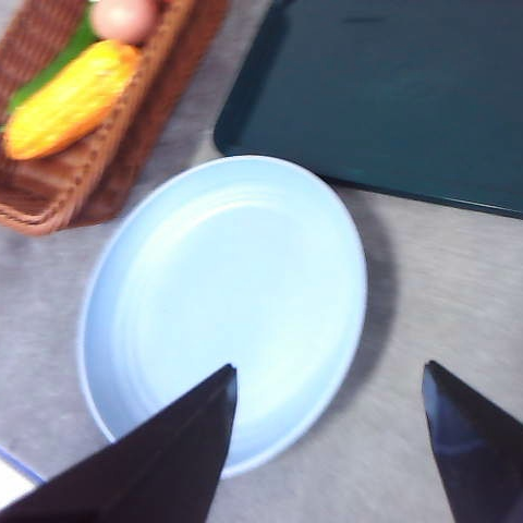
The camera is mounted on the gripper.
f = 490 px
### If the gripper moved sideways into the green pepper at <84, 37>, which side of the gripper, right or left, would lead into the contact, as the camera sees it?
left

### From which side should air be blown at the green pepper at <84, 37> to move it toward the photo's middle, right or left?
left

